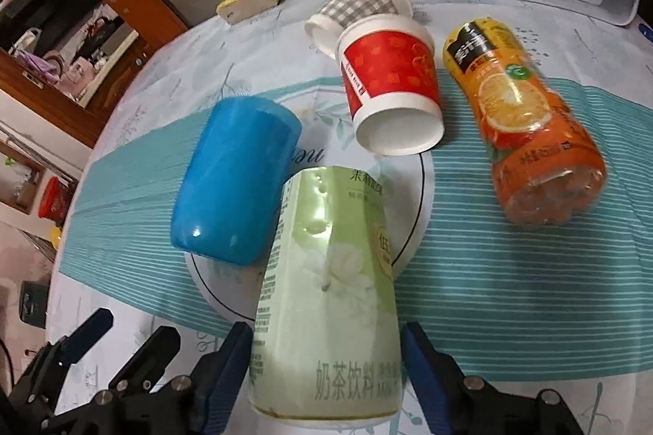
[request] If a sideways scanning beam hits the orange juice bottle at (x=524, y=118) after the red paper cup at (x=390, y=86), is it travelling toward the left or right?
[reply] right
[request] In image coordinates where x increases rightward, what sign, negative or positive, does the horizontal displacement from the red paper cup at (x=390, y=86) to the orange juice bottle at (x=524, y=118) have?
[reply] positive
